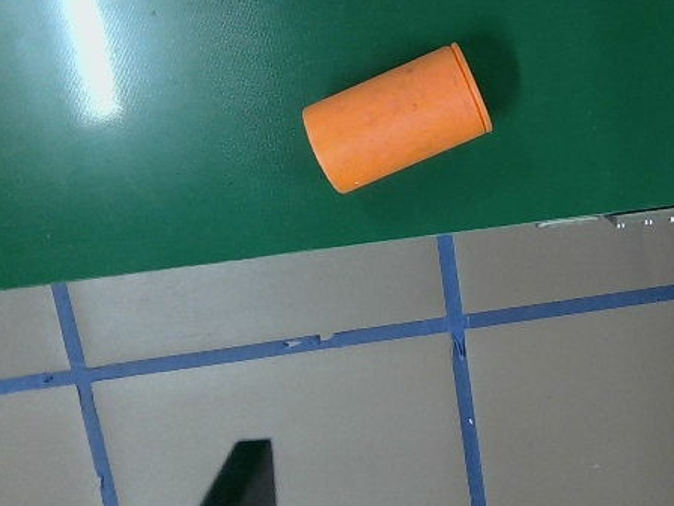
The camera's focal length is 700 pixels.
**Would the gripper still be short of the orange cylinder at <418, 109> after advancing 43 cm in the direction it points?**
nope

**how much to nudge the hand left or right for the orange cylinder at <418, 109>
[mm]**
left 18 mm

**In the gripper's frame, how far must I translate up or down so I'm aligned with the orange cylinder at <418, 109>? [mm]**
up 81 mm

